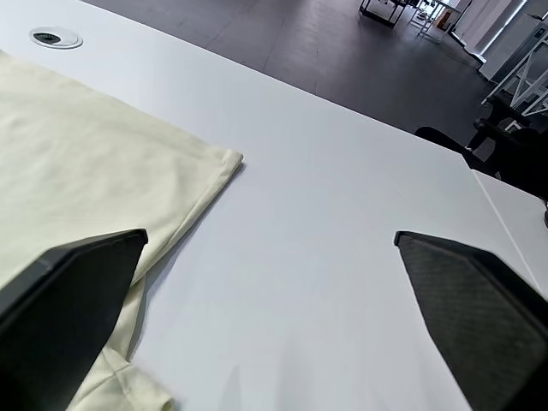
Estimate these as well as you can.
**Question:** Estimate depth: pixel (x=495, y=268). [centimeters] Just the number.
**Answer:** 6.1

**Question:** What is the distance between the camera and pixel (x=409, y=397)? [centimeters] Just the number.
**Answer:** 18.5

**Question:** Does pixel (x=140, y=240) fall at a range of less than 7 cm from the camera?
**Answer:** No

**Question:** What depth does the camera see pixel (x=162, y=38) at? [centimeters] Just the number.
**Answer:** 37.9

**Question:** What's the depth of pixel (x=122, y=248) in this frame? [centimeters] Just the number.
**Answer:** 8.5

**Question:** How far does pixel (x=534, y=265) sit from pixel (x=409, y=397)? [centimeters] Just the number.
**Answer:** 29.4

